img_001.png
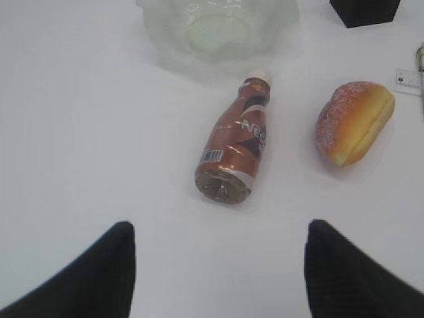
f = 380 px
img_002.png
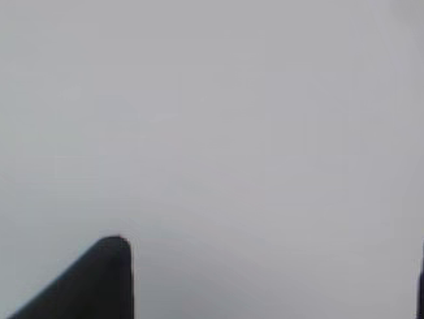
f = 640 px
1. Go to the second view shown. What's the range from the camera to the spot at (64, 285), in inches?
4.0 inches, roughly.
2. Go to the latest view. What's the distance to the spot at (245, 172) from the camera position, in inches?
Somewhere near 15.5 inches.
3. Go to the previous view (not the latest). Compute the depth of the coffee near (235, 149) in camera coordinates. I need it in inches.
13.9 inches from the camera.
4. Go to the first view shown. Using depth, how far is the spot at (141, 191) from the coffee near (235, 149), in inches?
Around 4.5 inches, point to point.
